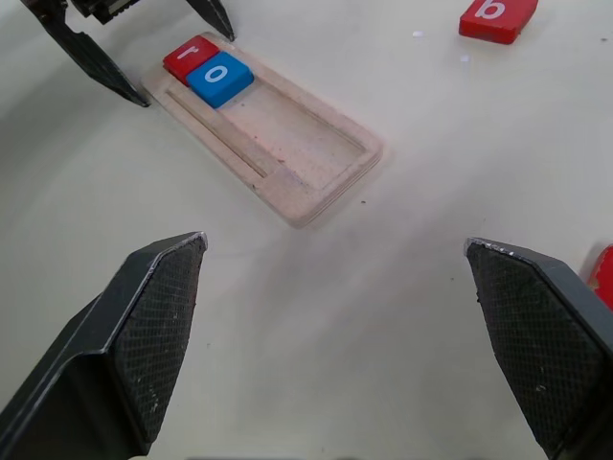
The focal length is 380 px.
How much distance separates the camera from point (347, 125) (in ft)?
0.63

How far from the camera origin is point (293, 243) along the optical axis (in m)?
0.17

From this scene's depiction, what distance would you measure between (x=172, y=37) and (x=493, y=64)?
0.22 m

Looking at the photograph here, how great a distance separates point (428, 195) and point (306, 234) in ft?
0.18

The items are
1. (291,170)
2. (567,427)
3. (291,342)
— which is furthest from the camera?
(291,170)

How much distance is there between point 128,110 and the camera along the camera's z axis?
9.80 inches

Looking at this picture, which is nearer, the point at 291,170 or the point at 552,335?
the point at 552,335

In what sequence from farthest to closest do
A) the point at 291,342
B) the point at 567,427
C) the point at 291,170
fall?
the point at 291,170 > the point at 291,342 > the point at 567,427

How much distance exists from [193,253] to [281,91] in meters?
0.15

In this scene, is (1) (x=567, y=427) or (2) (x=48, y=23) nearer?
(1) (x=567, y=427)

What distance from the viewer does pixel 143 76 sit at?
26.1 centimetres

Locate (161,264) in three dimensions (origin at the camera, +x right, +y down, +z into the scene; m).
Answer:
(-0.027, 0.007, 0.074)

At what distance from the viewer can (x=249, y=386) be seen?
0.14m

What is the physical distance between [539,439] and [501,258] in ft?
0.12

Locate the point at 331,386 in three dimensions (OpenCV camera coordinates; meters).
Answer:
(0.011, 0.056, 0.135)

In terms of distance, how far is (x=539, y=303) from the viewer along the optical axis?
70 mm

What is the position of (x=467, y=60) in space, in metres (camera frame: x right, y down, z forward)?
(0.086, -0.088, 0.195)

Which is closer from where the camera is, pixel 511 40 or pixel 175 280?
pixel 175 280

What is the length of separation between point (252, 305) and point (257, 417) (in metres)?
0.04

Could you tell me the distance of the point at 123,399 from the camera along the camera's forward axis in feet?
0.20

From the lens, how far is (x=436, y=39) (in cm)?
20.7

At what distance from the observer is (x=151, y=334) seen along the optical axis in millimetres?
68

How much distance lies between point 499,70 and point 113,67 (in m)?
0.23
